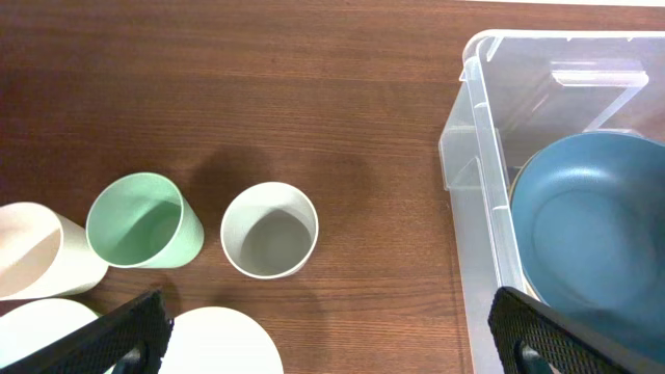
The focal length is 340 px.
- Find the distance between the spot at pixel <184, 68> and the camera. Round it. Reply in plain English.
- 17 inches.
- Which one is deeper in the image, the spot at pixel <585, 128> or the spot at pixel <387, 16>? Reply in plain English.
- the spot at pixel <387, 16>
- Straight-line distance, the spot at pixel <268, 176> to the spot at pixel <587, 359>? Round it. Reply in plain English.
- ~13 inches
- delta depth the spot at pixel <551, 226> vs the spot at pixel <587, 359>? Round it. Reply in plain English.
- Depth difference is 11 inches.
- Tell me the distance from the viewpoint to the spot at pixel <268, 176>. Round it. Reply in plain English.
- It's roughly 15 inches from the lens.
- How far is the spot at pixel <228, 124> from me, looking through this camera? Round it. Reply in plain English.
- Roughly 16 inches.
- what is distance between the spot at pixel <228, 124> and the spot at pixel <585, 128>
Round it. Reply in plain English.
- It's about 16 inches.
